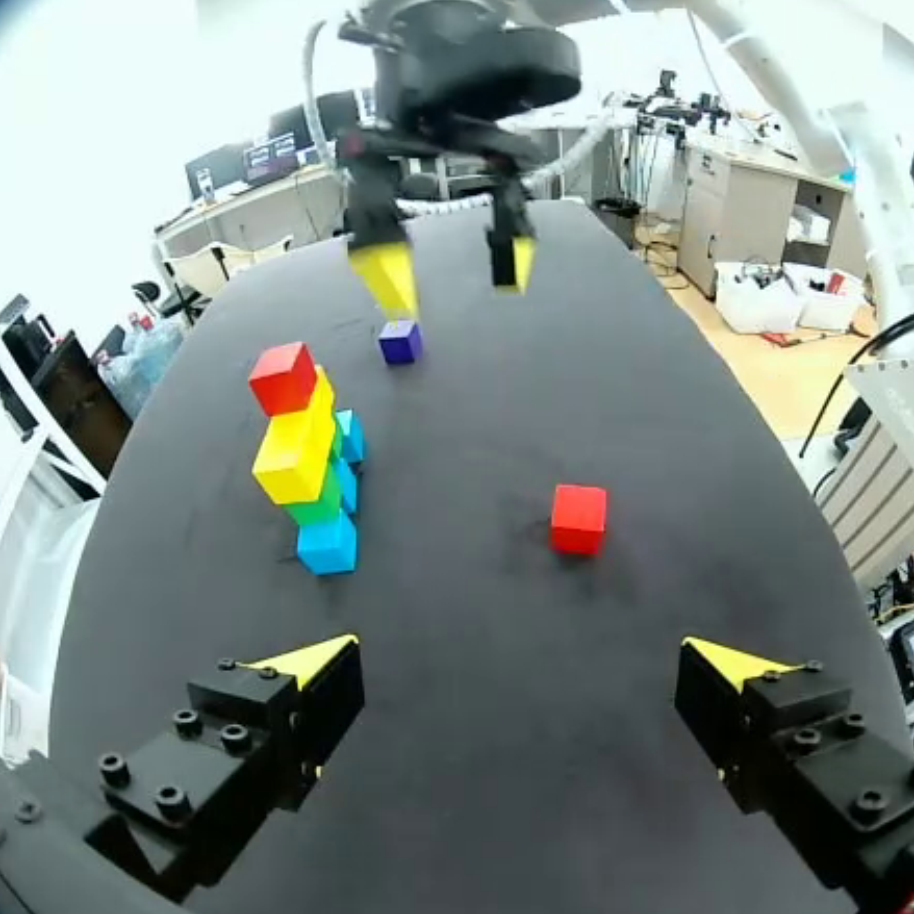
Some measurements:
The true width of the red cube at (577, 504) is 3.0 cm.
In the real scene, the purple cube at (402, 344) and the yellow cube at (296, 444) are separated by 19.9 cm, point to point.
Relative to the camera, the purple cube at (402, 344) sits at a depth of 38.6 cm.
